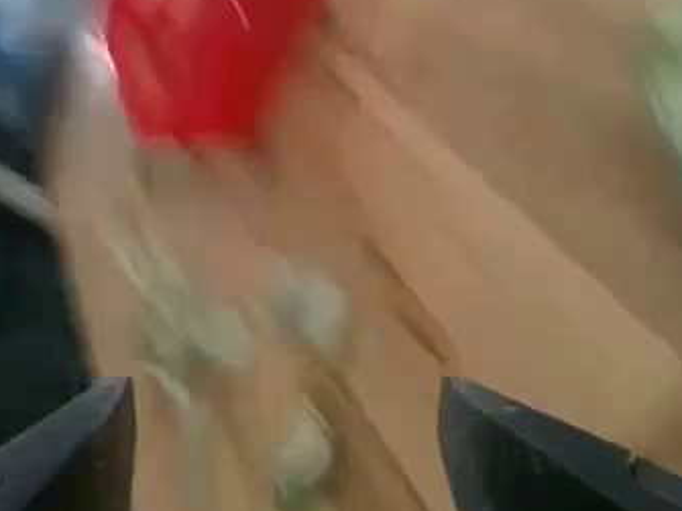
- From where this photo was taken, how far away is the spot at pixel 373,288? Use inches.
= 9.8
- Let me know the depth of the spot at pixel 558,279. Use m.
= 0.190
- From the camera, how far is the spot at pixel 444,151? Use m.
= 0.229
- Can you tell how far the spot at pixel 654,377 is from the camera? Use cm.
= 16.7
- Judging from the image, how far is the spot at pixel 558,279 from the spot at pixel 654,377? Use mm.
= 35
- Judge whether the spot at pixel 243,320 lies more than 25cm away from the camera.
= Yes
